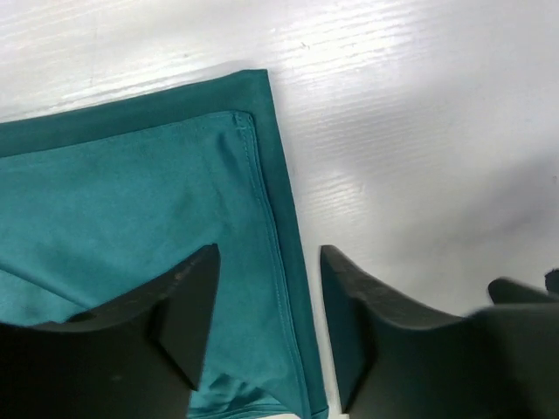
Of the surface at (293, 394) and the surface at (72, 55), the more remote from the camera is the surface at (293, 394).
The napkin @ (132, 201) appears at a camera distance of twenty centimetres.
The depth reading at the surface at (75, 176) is nineteen centimetres.
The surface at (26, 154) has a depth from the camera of nineteen centimetres.
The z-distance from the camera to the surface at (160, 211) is twenty centimetres.
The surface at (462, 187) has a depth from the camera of twenty-one centimetres.
